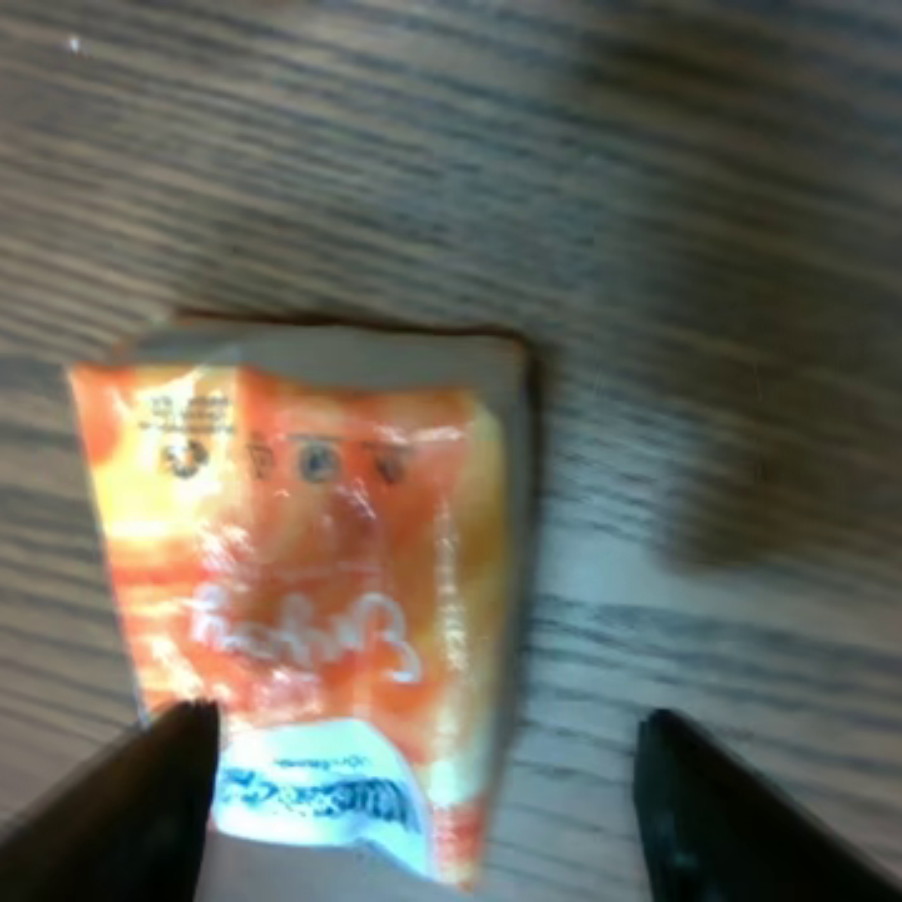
the pasta package seen at 309,449 horizontal offset from tool tip = Left 13 mm.
wrist image vertical delta from the tool axis to the pasta package seen at 309,449 = Up 34 mm.
